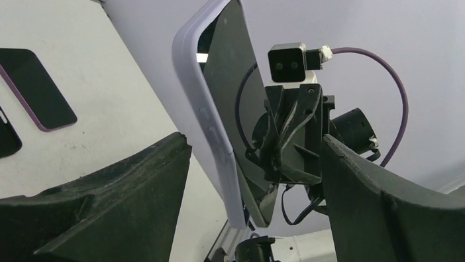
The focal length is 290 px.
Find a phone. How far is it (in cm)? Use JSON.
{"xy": [18, 65], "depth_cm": 45.0}
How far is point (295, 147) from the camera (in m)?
0.247
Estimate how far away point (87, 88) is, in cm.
57.3
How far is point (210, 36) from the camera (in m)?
0.132
